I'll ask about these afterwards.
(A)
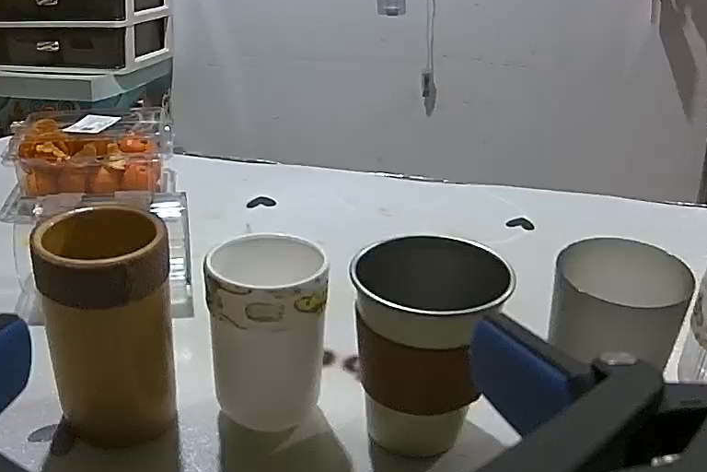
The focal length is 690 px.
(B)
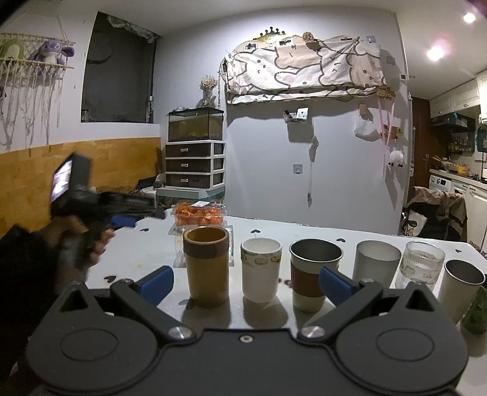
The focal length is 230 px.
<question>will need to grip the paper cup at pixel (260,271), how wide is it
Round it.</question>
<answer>about 2 inches</answer>
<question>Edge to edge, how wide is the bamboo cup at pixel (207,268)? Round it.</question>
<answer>about 3 inches</answer>
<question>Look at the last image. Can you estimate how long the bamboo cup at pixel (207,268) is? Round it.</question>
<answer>about 5 inches</answer>
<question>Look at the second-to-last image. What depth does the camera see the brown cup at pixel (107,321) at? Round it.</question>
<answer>about 13 inches</answer>
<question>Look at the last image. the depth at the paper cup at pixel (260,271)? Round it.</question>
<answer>about 13 inches</answer>
